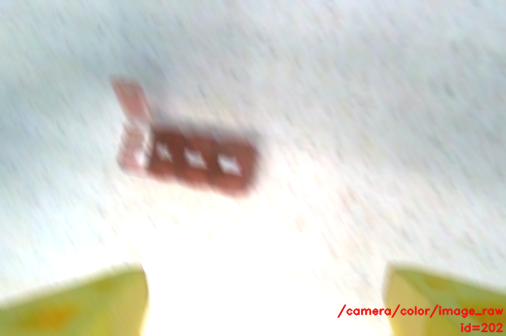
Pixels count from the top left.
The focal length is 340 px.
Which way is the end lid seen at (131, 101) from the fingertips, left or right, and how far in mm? Left 102 millimetres.
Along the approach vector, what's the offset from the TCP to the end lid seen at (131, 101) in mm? Approx. 182 millimetres.
